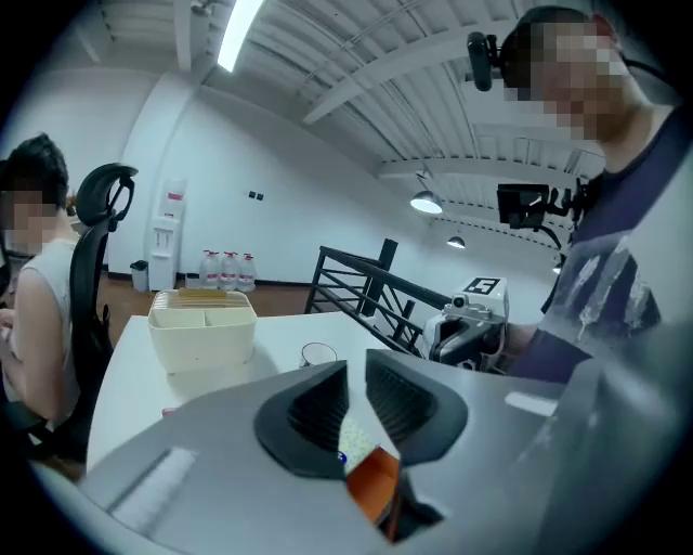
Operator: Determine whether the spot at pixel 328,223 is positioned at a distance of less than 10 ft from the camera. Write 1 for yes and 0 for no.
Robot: 1
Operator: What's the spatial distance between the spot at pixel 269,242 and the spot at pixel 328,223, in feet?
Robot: 3.0
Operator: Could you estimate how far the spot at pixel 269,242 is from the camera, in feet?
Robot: 6.5
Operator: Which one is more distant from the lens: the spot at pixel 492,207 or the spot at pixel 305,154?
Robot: spot at pixel 492,207
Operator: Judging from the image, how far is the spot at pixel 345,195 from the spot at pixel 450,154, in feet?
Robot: 5.8
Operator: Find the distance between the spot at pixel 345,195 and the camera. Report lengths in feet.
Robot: 8.2
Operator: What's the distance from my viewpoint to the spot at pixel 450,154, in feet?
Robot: 6.2
